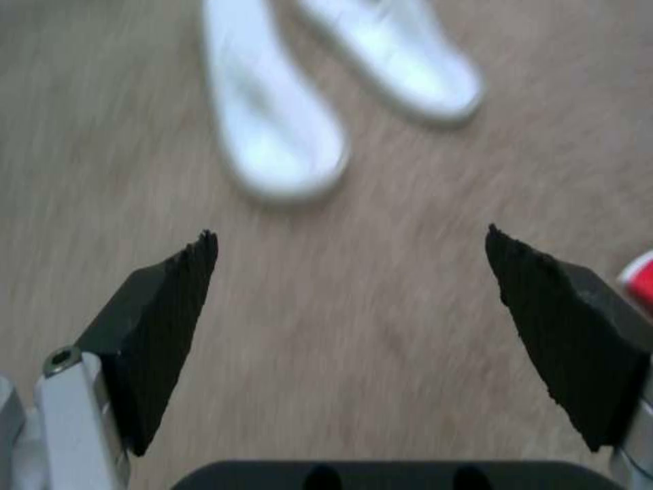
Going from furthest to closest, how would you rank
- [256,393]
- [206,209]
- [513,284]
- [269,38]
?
1. [269,38]
2. [206,209]
3. [256,393]
4. [513,284]

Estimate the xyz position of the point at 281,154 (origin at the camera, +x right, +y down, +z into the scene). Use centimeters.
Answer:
(-3.8, -5.8, 28.3)

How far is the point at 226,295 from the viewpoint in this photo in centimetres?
24.0

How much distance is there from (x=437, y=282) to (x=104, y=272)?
0.249 metres

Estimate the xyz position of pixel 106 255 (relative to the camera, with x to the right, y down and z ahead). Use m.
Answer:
(-0.164, 0.006, 0.246)

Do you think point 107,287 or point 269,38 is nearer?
point 107,287

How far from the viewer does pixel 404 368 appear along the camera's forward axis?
0.228 meters

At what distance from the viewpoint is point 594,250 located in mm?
282

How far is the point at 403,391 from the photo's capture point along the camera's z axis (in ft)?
0.729

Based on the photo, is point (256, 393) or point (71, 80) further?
point (71, 80)

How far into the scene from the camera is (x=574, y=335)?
84mm

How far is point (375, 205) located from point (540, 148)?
0.182 meters

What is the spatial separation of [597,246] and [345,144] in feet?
0.750

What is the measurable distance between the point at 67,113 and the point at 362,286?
11.38 inches

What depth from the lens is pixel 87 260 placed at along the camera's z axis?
0.796ft

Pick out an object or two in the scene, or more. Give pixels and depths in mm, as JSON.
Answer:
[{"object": "slippers", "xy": [272, 124], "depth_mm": 286}]

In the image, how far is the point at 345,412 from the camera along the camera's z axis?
21.4 centimetres

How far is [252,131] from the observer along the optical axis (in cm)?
28.8
